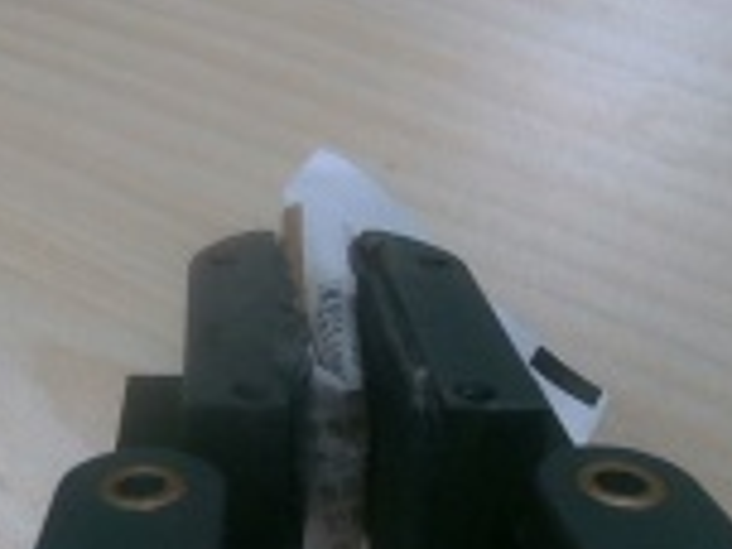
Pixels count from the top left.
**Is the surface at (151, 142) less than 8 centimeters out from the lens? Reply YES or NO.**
NO

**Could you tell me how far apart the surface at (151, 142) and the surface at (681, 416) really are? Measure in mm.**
About 100 millimeters.

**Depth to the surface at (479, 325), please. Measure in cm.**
Its depth is about 8.9 centimeters.

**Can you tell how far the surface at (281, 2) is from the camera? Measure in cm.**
It's 21.9 centimeters away.

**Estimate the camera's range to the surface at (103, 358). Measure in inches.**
It's roughly 6.2 inches from the lens.

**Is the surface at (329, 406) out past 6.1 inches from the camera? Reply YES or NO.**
NO

